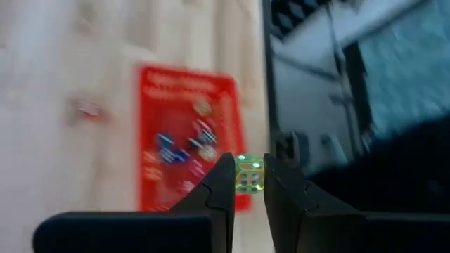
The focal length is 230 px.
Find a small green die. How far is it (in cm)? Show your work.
Position in the image: (249, 174)
Edge pixels: (248, 153), (250, 193)
Size in the image = sqrt((250 - 248)^2 + (193 - 153)^2) = 40 px
Real size: about 1.9 cm
Distance = focal length * real size / size in the image = 230 * 1.9 / 40 = 10.9 cm
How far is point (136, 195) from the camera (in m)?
0.24
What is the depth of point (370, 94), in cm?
184.9
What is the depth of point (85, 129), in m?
0.24
